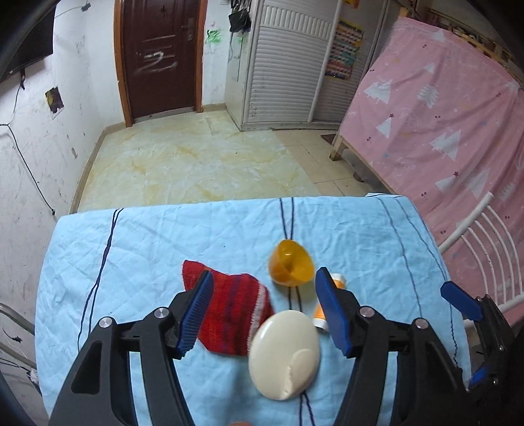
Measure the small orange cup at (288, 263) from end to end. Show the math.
Real span ≈ 4.0 cm
Endpoints: (280, 242), (298, 285)
Span in the image = √((298 − 280)² + (285 − 242)²) = 47 px
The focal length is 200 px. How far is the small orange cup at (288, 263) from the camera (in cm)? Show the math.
Depth = focal length × real span / span in the image = 200 × 4.0 / 47 = 17.0 cm
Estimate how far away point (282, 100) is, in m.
1.62
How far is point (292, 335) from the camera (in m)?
0.13
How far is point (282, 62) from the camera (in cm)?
128.9
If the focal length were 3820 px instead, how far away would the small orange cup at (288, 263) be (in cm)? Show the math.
Depth = focal length × real span / span in the image = 3820 × 4.0 / 47 = 325.1 cm
